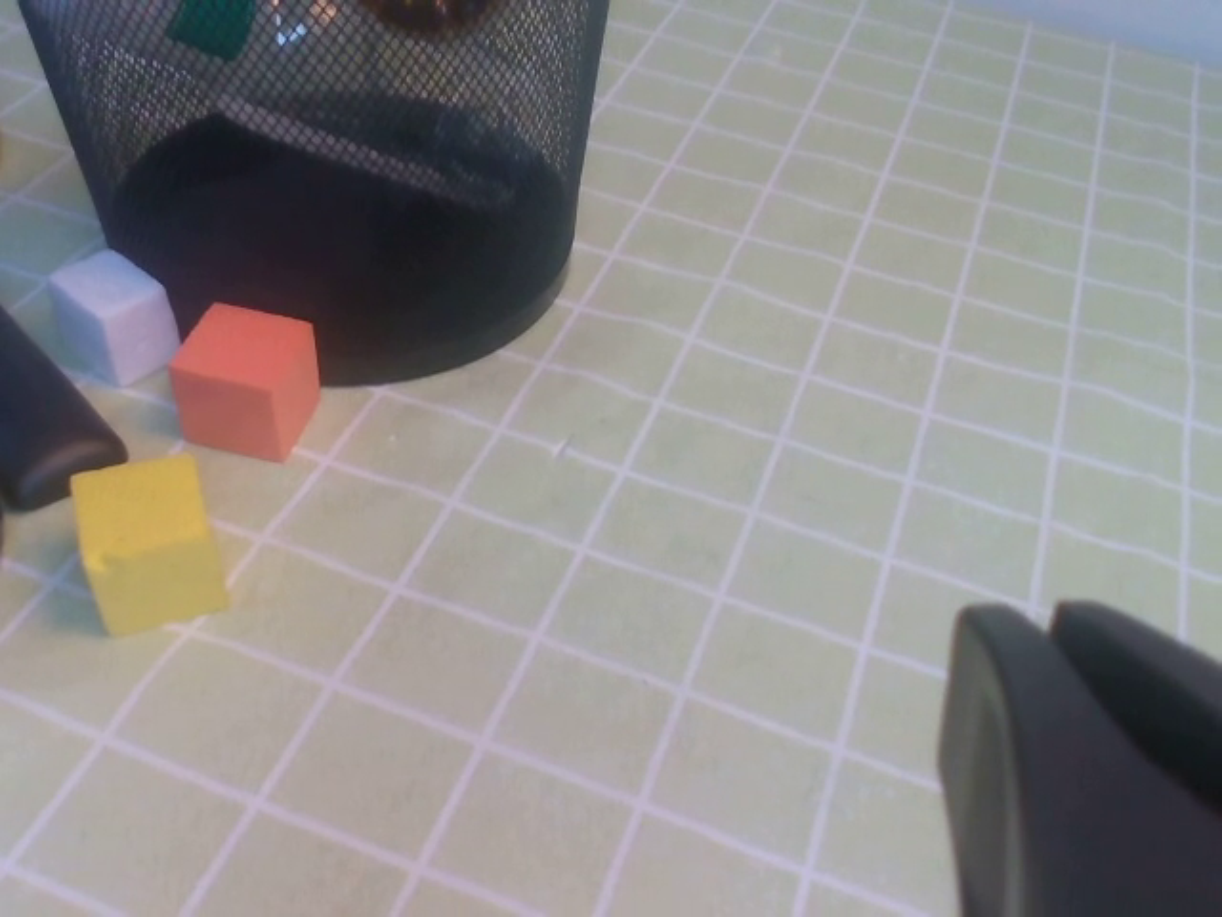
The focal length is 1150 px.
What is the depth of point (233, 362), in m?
0.377
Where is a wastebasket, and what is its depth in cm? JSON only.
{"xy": [354, 167], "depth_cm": 37.0}
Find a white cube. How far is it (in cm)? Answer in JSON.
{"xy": [111, 310], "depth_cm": 39.1}
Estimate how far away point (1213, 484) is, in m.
0.452
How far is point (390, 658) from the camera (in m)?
0.346
